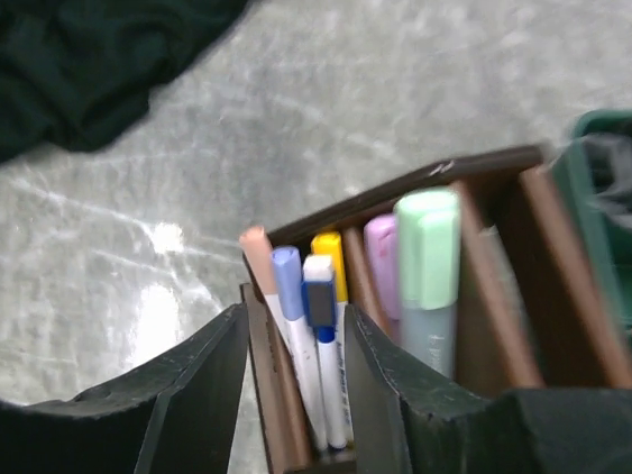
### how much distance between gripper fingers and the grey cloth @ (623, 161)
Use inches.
8.5 inches.

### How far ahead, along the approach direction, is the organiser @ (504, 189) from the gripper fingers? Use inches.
2.6 inches.

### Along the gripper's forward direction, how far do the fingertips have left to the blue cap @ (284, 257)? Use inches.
1.5 inches.

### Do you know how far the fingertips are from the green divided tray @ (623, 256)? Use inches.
9.7 inches.

